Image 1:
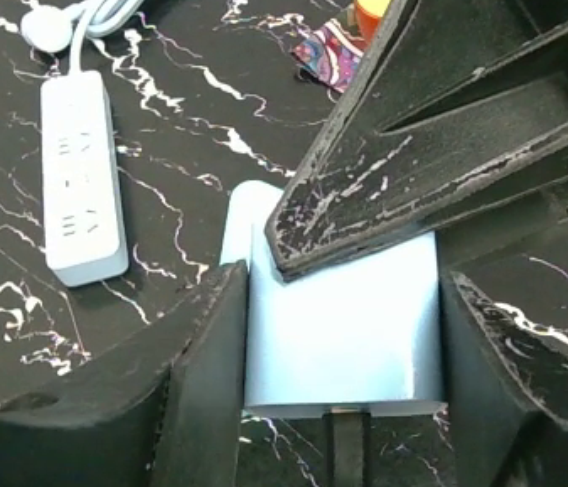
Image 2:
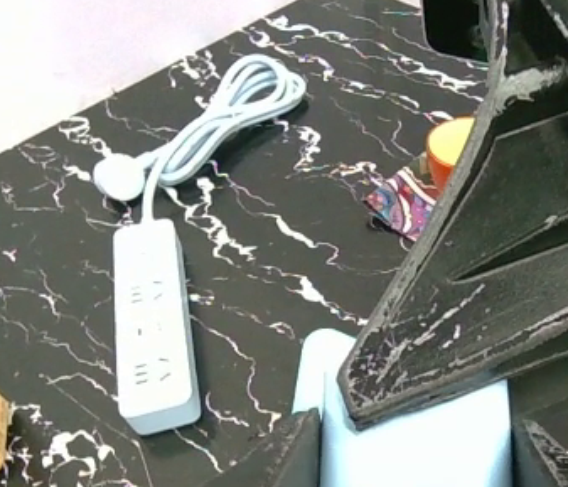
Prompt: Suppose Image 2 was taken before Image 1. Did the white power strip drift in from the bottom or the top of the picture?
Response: The bottom

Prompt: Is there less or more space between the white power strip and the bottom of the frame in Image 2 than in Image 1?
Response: Less

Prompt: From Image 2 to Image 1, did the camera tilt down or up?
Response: Down

